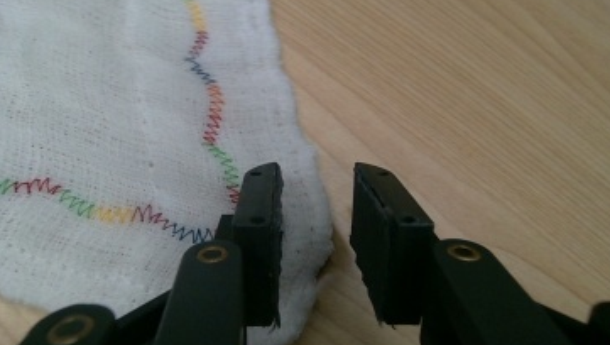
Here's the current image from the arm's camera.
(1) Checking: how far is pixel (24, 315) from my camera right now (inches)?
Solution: Pixel (24, 315) sits 3.1 inches from the camera.
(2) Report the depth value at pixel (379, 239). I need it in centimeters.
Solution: Pixel (379, 239) lies at roughly 7.6 centimeters from the camera.
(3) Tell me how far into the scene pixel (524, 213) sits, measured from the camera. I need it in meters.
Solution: The depth of pixel (524, 213) is 0.136 meters.
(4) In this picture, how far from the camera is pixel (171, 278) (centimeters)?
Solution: Seen from the camera, pixel (171, 278) lies at a depth of 8.6 centimeters.
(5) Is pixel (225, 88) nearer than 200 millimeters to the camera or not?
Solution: Yep
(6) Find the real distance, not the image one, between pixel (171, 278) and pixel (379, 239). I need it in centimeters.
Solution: The estimated distance from pixel (379, 239) to pixel (171, 278) is 4.9 centimeters.
